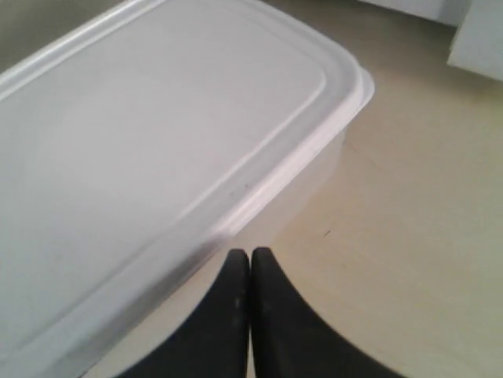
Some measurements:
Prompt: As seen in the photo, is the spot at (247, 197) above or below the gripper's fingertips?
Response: above

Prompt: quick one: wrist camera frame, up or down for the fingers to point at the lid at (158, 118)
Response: up

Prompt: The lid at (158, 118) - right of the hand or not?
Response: no

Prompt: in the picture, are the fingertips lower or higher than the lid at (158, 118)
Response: lower

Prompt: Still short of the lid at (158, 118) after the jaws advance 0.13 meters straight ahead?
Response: no

